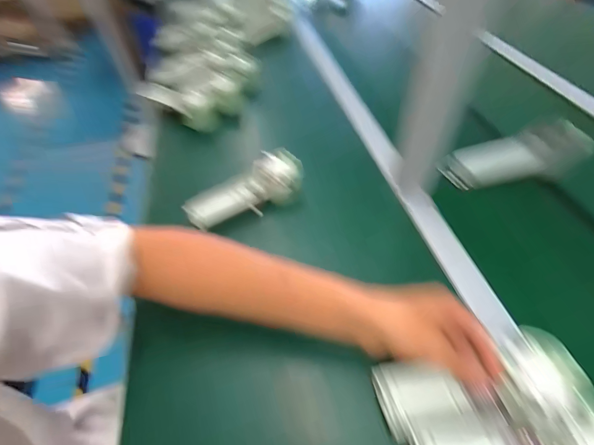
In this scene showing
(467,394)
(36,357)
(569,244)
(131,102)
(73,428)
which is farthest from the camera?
(131,102)

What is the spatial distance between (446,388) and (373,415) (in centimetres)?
20.4

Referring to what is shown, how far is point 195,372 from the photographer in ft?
1.541

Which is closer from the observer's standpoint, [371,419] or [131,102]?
[371,419]

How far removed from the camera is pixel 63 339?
0.264 metres

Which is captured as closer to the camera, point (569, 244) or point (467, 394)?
point (467, 394)

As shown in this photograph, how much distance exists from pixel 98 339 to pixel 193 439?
258 mm

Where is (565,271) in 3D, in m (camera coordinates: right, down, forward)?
(0.375, 0.068, 0.436)

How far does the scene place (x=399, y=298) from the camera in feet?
0.949

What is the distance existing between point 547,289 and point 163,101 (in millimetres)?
747

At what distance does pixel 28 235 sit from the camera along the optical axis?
24.0 cm

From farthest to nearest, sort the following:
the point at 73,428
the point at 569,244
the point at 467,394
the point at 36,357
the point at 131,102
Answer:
the point at 131,102, the point at 569,244, the point at 73,428, the point at 467,394, the point at 36,357

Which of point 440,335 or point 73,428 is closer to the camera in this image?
point 440,335

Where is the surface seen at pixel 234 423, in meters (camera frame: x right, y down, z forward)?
(-0.092, 0.296, 0.457)

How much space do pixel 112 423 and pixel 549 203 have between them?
2.119 ft

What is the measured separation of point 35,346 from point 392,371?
0.307 metres

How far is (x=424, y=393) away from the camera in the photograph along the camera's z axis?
28.7 centimetres

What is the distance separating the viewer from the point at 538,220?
435 mm

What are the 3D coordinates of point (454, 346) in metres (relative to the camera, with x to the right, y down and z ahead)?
(0.148, 0.116, 0.293)

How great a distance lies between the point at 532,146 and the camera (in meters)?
0.465

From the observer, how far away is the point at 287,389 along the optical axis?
47.5 cm

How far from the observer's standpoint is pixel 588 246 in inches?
16.80

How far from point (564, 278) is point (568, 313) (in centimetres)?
5.2
